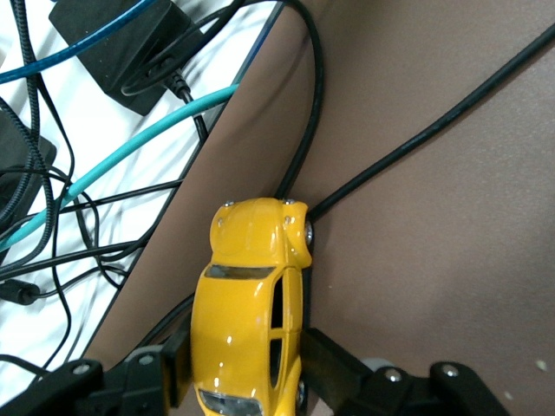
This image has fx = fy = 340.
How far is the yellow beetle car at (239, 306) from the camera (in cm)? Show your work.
True size ≈ 4.4 cm
Edges: (193, 304), (302, 309)
Apparent size = √((302 − 193)² + (309 − 304)²) = 109 px
Depth = focal length × true size ÷ apparent size = 340 × 4.4 ÷ 109 = 13.7 cm
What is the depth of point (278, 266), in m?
0.14
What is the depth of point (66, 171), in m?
0.31
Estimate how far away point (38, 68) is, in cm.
20.1
